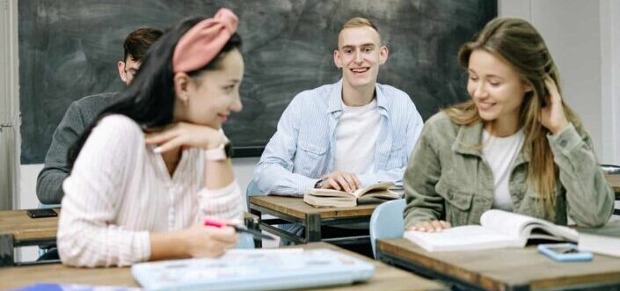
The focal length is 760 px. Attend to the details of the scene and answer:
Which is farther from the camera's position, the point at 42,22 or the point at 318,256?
the point at 42,22

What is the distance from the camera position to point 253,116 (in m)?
4.71

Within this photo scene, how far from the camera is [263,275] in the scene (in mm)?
1399

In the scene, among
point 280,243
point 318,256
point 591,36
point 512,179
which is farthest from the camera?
point 591,36

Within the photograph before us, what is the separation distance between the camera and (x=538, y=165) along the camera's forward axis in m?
2.33

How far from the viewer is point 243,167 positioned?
187 inches

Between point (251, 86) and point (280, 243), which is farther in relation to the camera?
point (251, 86)

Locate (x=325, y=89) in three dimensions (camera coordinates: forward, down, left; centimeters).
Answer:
(380, -28, -8)

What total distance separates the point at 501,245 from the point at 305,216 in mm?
997

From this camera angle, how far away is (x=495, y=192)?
2.37 meters

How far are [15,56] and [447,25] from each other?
2.81 m

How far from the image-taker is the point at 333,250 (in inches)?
68.9

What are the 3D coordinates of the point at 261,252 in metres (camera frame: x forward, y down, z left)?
(1.69, 0.24, 0.11)

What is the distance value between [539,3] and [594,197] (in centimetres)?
344

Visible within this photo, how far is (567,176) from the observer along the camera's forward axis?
2273mm

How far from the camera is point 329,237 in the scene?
133 inches

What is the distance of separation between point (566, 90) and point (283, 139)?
8.01ft

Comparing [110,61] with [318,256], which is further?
[110,61]

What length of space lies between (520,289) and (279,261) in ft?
1.57

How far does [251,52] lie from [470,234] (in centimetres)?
292

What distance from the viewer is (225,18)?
1741 millimetres

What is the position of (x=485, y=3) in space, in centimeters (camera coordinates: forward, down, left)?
(540, -101, -124)

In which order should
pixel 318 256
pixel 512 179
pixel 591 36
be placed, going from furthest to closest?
pixel 591 36 → pixel 512 179 → pixel 318 256
